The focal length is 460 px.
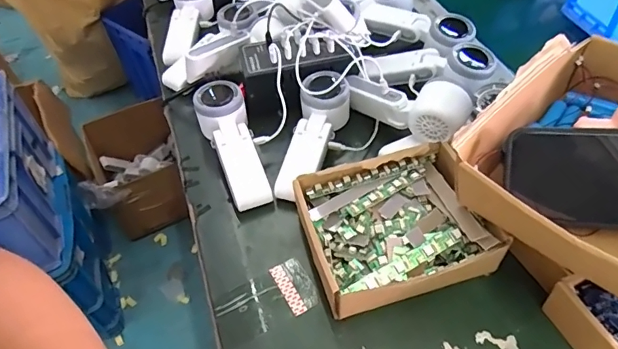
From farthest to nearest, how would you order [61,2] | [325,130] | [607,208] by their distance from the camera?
1. [61,2]
2. [325,130]
3. [607,208]

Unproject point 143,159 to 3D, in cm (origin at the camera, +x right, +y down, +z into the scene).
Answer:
(-50.7, -4.7, 139.8)

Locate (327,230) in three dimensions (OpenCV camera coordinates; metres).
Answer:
(0.018, 0.055, 0.447)

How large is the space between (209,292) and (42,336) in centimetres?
15.4

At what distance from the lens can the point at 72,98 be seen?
5.889ft

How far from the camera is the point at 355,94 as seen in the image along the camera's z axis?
1.836 feet

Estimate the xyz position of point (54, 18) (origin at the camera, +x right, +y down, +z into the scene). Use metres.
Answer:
(-0.768, -0.472, 1.383)

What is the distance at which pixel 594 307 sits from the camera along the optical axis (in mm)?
364

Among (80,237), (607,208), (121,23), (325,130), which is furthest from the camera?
(121,23)

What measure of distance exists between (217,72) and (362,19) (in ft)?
0.722

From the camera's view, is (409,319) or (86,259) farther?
(86,259)

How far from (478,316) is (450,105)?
8.07 inches

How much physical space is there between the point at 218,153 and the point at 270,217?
0.094m

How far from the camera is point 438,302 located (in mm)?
417

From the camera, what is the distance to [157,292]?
4.095 ft

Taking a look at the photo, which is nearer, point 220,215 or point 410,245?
point 410,245

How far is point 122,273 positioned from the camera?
4.235 feet

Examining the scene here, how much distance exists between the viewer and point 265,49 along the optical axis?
57.1 cm

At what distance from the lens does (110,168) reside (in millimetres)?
1426

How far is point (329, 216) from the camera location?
0.448 meters

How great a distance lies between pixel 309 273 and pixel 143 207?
0.947m

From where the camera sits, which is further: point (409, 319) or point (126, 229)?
point (126, 229)

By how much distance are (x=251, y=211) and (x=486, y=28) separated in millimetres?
587
